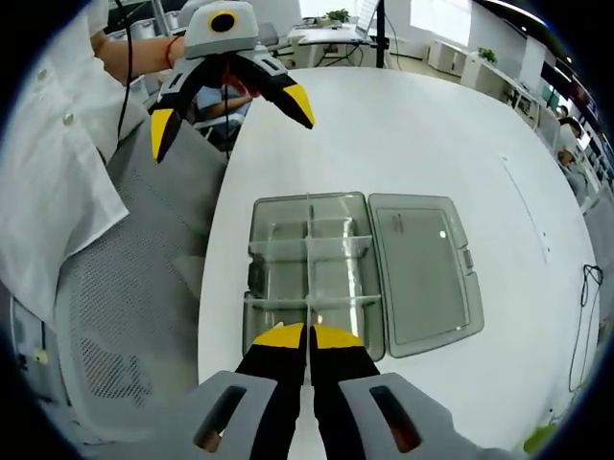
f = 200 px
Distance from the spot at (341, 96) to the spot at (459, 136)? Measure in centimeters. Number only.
28.5
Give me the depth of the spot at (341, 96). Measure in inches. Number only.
15.5
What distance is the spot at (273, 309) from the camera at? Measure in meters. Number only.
0.197
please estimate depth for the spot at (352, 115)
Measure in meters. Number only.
0.346
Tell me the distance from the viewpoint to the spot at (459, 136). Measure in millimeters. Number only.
306
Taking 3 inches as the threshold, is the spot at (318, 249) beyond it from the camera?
yes
